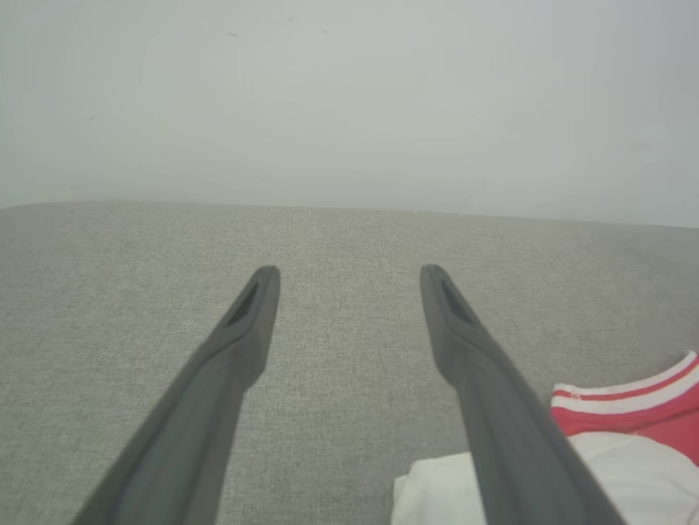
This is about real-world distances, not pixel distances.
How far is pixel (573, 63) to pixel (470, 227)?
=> 31 centimetres.
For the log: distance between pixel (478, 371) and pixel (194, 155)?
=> 55 centimetres.
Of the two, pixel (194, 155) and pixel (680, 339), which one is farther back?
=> Pixel (194, 155).
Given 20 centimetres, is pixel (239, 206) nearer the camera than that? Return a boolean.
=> False
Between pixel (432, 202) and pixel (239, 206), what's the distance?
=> 32 centimetres.
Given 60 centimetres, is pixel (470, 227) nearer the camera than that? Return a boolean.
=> True
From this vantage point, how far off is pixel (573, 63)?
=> 47 centimetres.
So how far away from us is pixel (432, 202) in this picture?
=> 59 centimetres.
